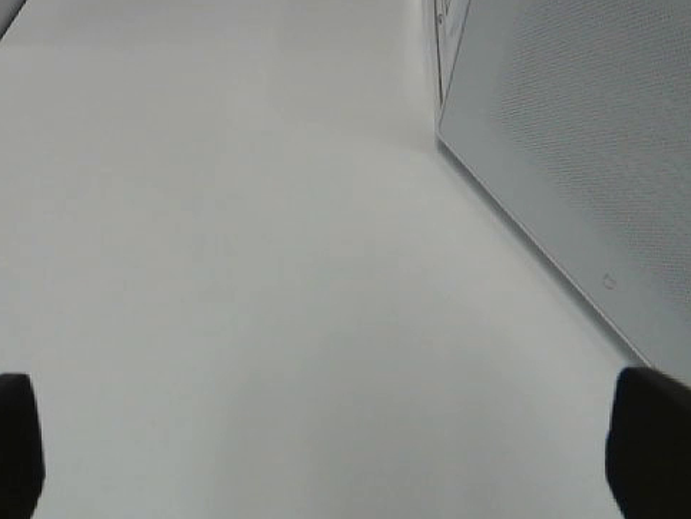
How far apart are the spot at [298, 347] and the spot at [630, 324] in real space, point to point? About 18 cm.
Please identify which of the spot at [248, 126] and the spot at [480, 329] is nearest the camera. The spot at [480, 329].
Estimate depth: the spot at [298, 347]. About 39 cm.
Report the depth value at the spot at [597, 268]. About 41 cm.
From the camera, how far is the spot at [561, 161]? About 40 cm.
